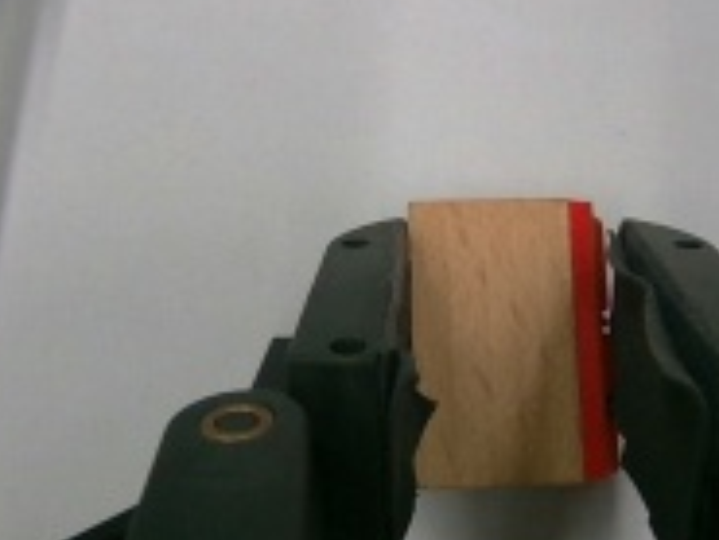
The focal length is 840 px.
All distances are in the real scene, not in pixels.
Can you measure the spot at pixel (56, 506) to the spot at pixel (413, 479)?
A string stretched from the spot at pixel (56, 506) to the spot at pixel (413, 479) would measure 5.1 centimetres.
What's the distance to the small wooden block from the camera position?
Looking through the camera, the small wooden block is about 9.1 centimetres away.
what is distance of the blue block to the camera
I can't find the blue block in this picture.
